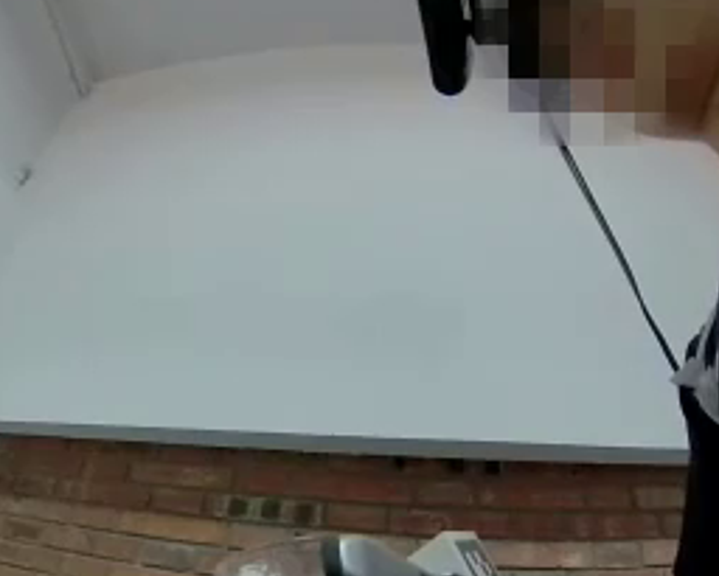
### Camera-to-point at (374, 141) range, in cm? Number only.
128.2

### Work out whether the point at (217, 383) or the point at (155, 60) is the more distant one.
point at (155, 60)

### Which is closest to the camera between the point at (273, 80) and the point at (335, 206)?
point at (335, 206)

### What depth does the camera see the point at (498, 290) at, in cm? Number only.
92.8

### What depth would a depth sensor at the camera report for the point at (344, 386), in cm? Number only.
74.4

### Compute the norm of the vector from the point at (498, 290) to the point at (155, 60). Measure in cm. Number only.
167.4

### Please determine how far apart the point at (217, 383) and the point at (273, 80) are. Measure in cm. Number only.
127.2

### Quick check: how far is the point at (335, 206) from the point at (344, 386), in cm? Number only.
49.0

